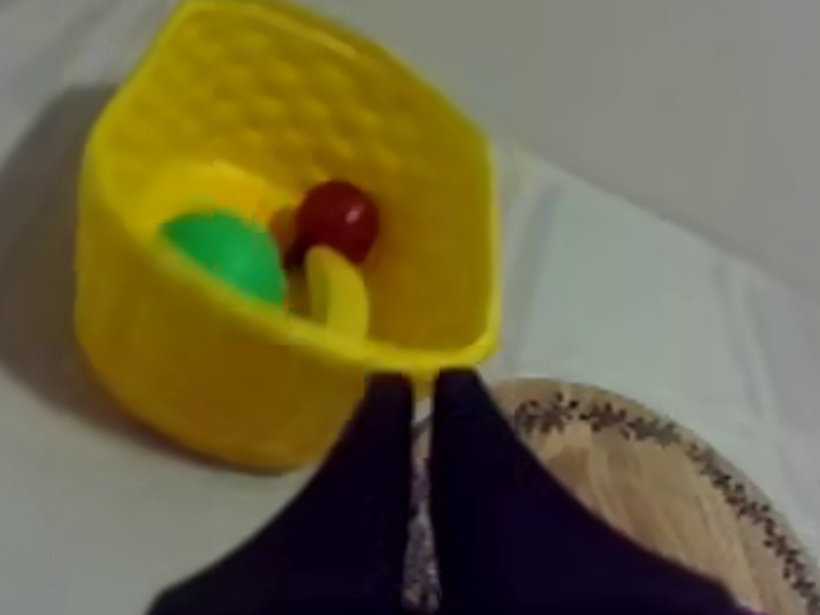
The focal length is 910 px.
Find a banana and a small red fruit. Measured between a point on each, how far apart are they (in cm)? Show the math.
Banana: at (337, 294), depth ~ 45.8 cm
Small red fruit: at (337, 219), depth ~ 49.9 cm
Gap in the image plane ~ 3.7 cm
Depth gap = 49.9 - 45.8 = 4.1 cm
Distance = sqrt(gap in the image plane**2 + depth gap**2) = sqrt(3.7**2 + 4.1**2) = 5.5 cm
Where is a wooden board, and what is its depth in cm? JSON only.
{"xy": [673, 470], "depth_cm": 50.2}
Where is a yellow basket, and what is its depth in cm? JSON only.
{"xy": [203, 369], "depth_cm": 33.8}
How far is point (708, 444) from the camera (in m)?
0.533
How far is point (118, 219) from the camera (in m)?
0.318
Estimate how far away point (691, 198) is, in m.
0.731
